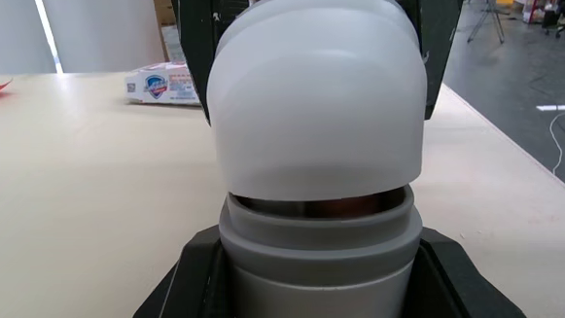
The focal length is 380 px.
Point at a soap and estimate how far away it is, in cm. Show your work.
Position in the image: (167, 84)
Edges: (162, 103), (164, 63)
Size in the image = √((164 − 162)² + (103 − 63)²) = 40 px
Physical size ≈ 4.3 cm
Distance = focal length × physical size ÷ size in the image = 380 × 4.3 ÷ 40 = 40.9 cm
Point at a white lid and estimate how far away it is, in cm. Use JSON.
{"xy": [318, 97], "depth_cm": 6.1}
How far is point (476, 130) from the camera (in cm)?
31.7
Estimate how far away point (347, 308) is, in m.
0.071
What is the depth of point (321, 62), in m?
0.063
